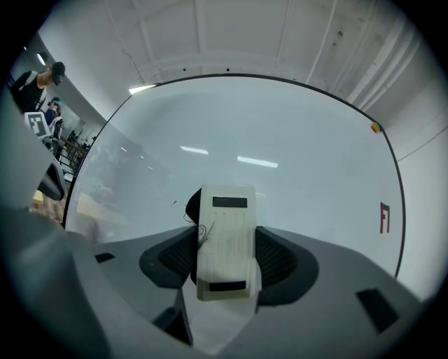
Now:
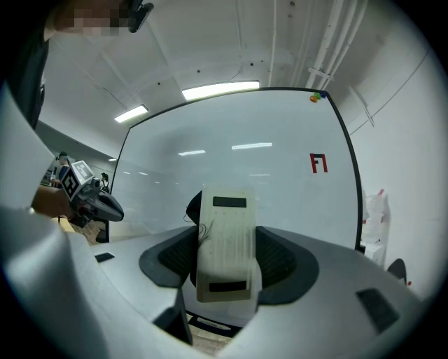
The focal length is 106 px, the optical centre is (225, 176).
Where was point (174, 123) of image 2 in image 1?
[182, 93]
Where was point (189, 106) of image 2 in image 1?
[212, 79]
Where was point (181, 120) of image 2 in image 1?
[194, 90]
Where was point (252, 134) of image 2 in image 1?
[315, 141]
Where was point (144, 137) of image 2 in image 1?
[138, 105]
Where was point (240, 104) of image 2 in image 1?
[292, 94]
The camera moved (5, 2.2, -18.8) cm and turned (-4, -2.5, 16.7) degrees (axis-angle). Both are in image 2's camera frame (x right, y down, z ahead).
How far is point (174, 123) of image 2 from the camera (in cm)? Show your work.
Match in image 1: (182, 93)
Lens distortion: too large to triangulate
Depth by eye ~ 44.1 cm
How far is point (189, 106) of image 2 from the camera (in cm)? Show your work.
Match in image 1: (212, 79)
Lens distortion: too large to triangulate
Depth by eye ~ 44.5 cm
